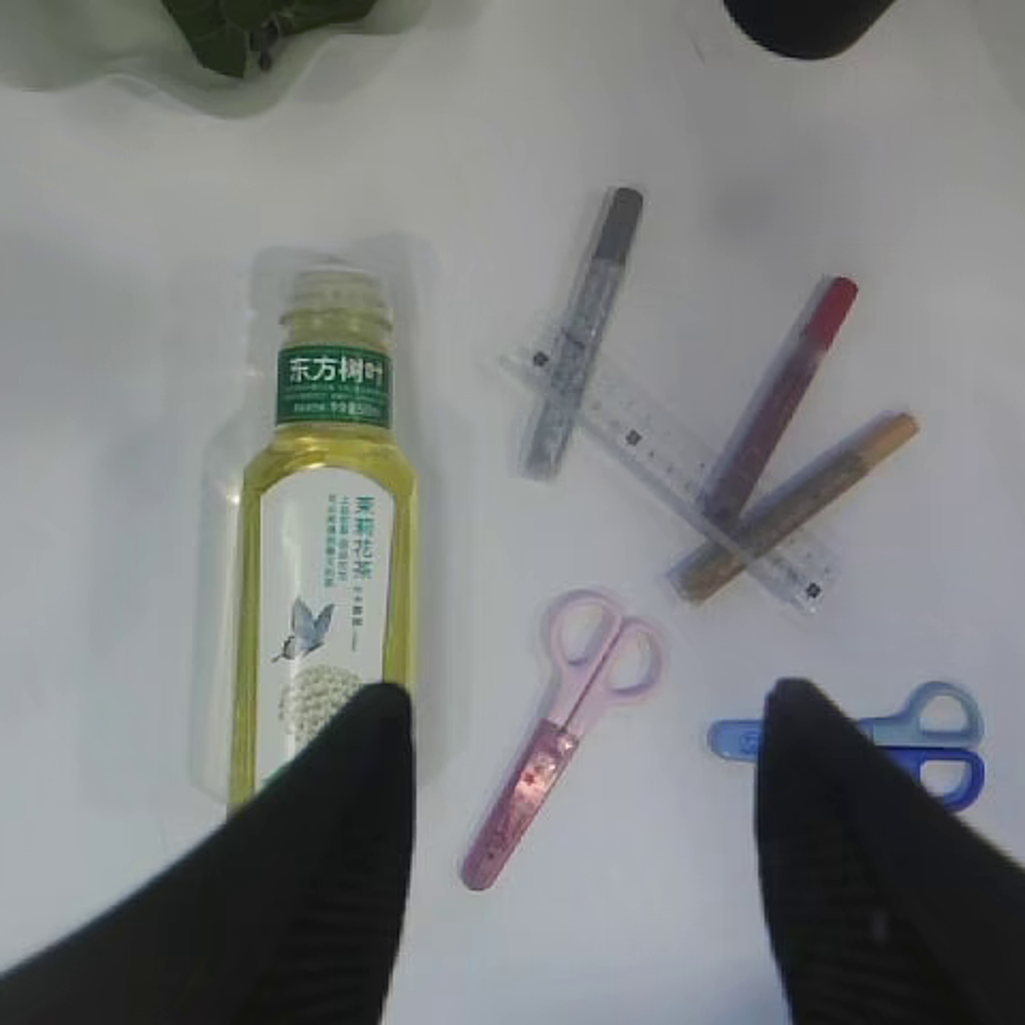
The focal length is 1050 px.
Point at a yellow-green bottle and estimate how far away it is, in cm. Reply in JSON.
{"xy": [327, 496], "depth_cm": 35.4}
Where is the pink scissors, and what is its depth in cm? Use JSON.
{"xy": [590, 688], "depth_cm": 42.6}
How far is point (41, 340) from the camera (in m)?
0.399
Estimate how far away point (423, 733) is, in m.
0.413
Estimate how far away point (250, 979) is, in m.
0.065
